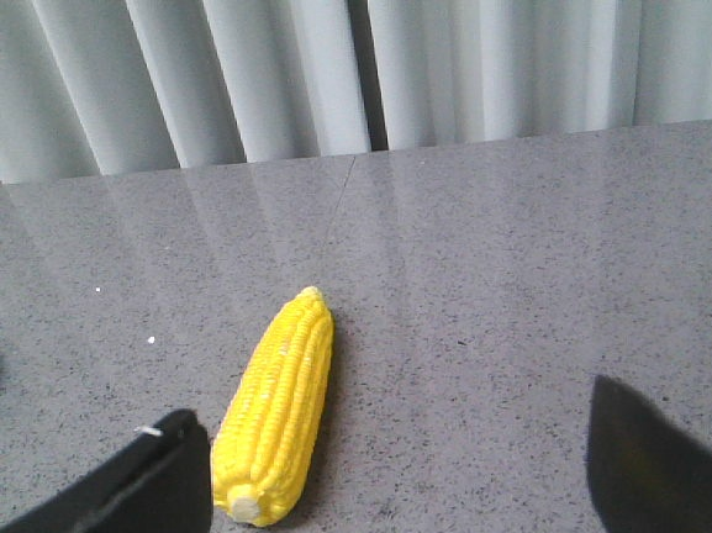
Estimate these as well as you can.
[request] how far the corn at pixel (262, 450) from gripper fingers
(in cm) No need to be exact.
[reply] 19 cm in a straight line.
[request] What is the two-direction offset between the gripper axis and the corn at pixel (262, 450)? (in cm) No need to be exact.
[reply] The gripper should go 6 cm to the left and 10 cm down.
